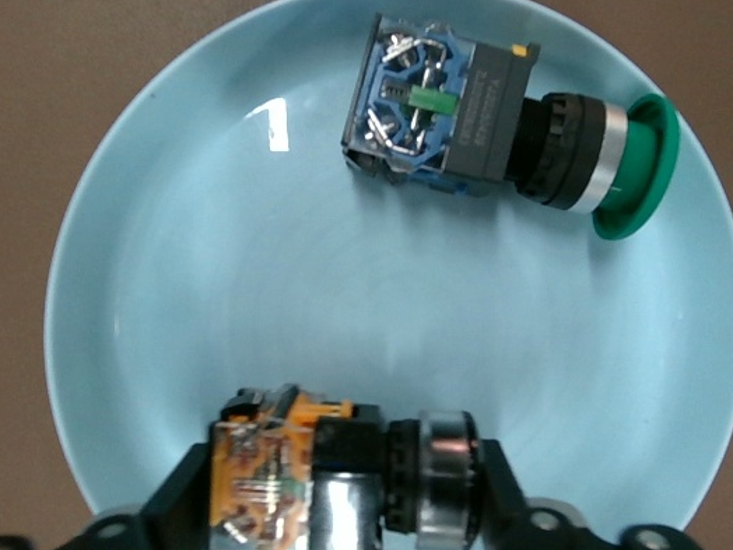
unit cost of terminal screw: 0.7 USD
So is the point at (256,475) further from the camera than 17 centimetres, would you say? Answer: no
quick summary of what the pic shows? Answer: A gripper's view of two push-button style switches, one lying on a light blue plate and the other between the gripper fingers.
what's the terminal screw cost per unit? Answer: 0.7 USD
the push-button switch at (490,125) vs pixel (438,193), which is further away Answer: pixel (438,193)
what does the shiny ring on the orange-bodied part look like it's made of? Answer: Metal, or metal-look plastic
what depth is pixel (346,255) at
Measure in centimetres. No need to be exact. Say it as you would aloud. Answer: fifteen centimetres
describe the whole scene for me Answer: A light blue plate sits on a brown surface, seen from above. A push-button switch with a green mushroom head and a blue contact block lies near the top of the plate. At the bottom edge, another switch-like part with an orange body and a metallic ring sits between the black gripper fingers.
